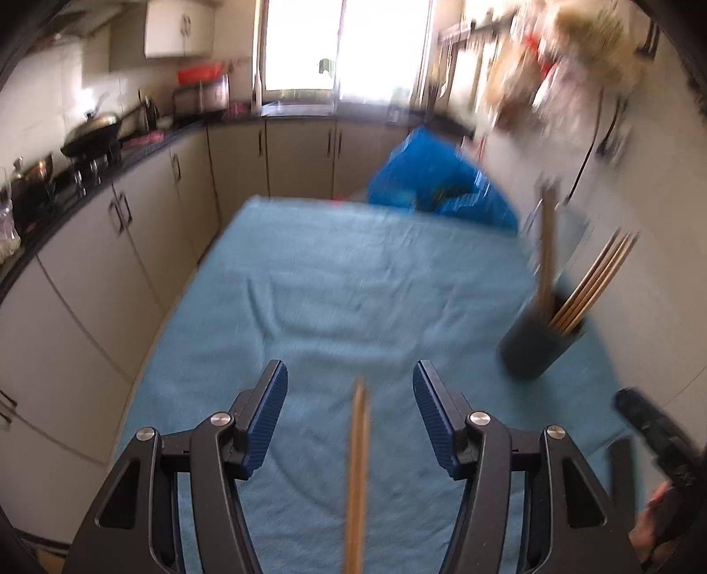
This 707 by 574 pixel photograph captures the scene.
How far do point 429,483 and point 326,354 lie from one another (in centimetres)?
17.6

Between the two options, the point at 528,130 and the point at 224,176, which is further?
the point at 224,176

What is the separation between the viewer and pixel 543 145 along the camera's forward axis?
621mm

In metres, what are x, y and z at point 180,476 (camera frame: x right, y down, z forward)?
(-0.158, 0.168, 0.173)

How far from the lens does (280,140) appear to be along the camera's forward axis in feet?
4.046

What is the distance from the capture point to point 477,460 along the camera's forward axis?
2.31 inches

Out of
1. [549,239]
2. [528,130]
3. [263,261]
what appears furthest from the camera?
[528,130]

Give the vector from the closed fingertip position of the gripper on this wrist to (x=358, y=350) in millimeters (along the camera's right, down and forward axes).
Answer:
(8, 28, 171)

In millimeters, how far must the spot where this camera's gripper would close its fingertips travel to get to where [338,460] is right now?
142

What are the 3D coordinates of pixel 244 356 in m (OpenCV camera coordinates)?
(-0.117, 0.068, 0.278)

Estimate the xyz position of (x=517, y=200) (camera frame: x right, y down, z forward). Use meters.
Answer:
(0.614, -0.349, 0.819)

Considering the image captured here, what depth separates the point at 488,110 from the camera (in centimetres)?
79.8

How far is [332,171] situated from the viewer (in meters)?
1.368

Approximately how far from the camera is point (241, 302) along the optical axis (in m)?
0.332

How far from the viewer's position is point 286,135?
1.217m

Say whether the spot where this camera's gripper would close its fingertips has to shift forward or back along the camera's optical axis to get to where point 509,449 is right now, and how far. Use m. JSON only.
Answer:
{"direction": "back", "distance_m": 0.072}

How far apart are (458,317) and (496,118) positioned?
91.5cm

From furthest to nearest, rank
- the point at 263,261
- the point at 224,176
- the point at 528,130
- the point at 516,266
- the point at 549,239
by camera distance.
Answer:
the point at 224,176
the point at 528,130
the point at 516,266
the point at 263,261
the point at 549,239

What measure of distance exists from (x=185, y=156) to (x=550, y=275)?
1.470 metres

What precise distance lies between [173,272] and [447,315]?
129.7cm

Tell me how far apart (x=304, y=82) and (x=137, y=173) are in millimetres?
1391

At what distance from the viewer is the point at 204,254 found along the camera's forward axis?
1.467 metres

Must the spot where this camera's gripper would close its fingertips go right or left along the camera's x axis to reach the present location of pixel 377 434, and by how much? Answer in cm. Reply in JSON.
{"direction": "right", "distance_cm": 2.5}

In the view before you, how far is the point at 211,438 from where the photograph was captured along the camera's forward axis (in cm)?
6.4

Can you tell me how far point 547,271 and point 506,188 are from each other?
2.848 ft

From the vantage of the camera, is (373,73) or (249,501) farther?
(373,73)

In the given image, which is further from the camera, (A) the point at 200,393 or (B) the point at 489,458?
(A) the point at 200,393
